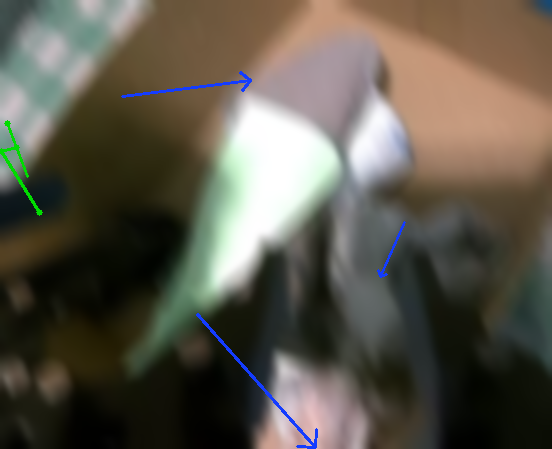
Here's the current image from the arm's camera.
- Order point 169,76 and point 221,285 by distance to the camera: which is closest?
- point 221,285
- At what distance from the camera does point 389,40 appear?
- roughly 301 mm
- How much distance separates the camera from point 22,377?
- roughly 88 mm
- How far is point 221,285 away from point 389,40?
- roughly 208 mm
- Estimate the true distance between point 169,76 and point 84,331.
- roughly 174 mm
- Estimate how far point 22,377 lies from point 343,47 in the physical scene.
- roughly 234 mm
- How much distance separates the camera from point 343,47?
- roughly 254 mm
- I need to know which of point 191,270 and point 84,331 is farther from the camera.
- point 84,331
